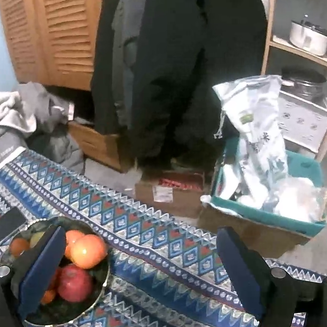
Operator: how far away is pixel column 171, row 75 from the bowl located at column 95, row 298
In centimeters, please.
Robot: 50.5 centimeters
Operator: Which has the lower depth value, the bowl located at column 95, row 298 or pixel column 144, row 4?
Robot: The bowl located at column 95, row 298, it seems.
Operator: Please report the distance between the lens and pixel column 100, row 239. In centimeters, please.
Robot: I'd estimate 33.6 centimeters.
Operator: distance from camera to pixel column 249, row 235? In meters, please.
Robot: 0.566 meters or so.
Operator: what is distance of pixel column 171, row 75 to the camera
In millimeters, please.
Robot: It's roughly 503 millimeters from the lens.
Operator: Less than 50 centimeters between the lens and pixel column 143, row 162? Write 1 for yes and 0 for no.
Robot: 0
